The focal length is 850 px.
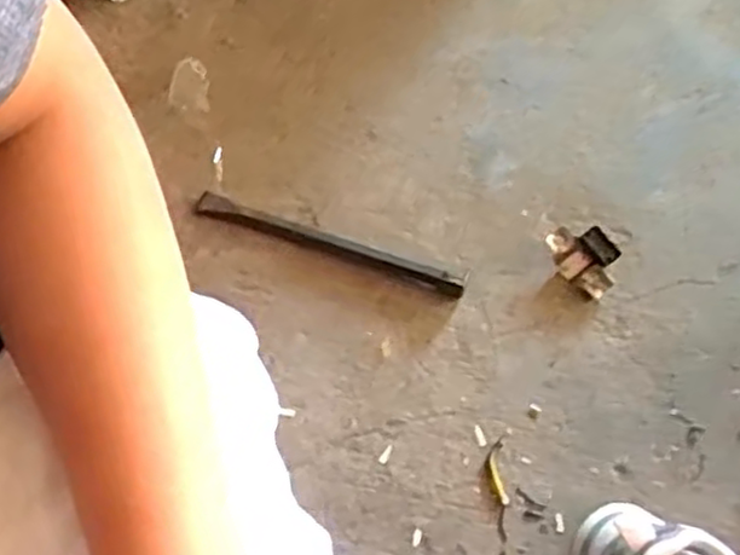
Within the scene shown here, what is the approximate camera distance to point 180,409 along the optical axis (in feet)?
0.962

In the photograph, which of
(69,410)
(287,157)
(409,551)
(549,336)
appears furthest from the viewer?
(287,157)

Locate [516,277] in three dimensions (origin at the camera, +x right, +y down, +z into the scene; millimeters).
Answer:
(136, 0, 804)

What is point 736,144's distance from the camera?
86.1 cm

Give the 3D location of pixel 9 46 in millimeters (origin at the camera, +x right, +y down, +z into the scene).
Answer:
(-111, -71, 254)

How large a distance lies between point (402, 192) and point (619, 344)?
249 mm

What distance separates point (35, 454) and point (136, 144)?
0.427ft

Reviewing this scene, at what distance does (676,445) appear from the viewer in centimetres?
73.8

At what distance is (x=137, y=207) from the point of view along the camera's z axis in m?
0.312

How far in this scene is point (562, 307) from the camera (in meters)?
0.794

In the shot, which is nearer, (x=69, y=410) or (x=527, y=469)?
(x=69, y=410)

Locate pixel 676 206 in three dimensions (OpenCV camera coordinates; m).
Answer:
(0.293, -0.069, 0.834)

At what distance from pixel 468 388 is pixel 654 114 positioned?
1.155 ft

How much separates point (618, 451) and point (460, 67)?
0.437m

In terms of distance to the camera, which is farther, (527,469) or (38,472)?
(527,469)

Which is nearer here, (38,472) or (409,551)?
(38,472)

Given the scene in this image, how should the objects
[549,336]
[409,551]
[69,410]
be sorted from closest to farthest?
1. [69,410]
2. [409,551]
3. [549,336]

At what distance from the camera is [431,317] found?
79.0cm

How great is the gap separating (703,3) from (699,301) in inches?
14.03

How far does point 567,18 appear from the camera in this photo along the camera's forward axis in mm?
943

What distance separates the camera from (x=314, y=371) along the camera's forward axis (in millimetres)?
772

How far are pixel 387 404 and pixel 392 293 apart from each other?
106 millimetres

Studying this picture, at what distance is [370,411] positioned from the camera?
75.7 centimetres
